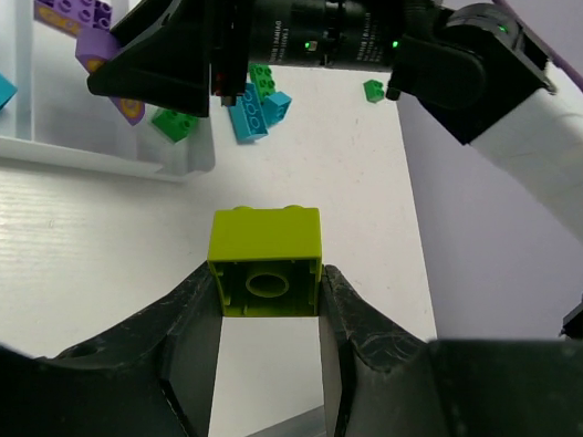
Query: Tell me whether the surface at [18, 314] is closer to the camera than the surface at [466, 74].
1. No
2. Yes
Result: 1
